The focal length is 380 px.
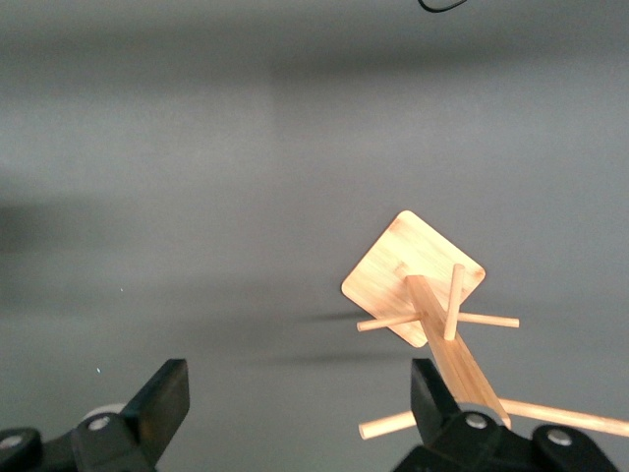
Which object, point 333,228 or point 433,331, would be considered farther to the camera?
point 333,228

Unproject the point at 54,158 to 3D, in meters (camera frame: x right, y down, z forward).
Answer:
(-0.417, -0.125, 0.598)

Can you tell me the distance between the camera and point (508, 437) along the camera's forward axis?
0.104 meters

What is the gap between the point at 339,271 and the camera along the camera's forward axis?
59.2 centimetres

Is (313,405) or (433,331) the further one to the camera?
(313,405)

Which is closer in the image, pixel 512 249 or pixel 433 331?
pixel 433 331

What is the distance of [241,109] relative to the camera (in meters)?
0.564

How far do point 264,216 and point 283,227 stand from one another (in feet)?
0.109

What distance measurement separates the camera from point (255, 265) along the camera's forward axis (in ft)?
1.972

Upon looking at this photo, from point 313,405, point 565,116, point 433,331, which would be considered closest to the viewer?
point 433,331

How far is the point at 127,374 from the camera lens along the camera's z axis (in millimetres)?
649

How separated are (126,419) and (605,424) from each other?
0.290 m

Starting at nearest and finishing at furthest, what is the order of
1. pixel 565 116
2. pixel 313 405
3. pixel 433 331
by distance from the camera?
pixel 433 331
pixel 565 116
pixel 313 405

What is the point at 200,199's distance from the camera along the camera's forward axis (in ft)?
1.938

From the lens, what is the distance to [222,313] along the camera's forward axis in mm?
618

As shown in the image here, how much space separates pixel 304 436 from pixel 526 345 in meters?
0.390

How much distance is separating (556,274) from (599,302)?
7.8 cm

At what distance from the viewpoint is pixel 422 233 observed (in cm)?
56.8

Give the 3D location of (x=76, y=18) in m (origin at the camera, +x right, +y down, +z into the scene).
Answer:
(-0.359, -0.327, 0.561)

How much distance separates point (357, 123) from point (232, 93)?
0.190m

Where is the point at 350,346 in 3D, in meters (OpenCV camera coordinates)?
(0.053, 0.175, 0.610)

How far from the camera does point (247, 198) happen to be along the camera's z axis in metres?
0.585

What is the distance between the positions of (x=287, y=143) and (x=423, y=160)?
20.1 cm
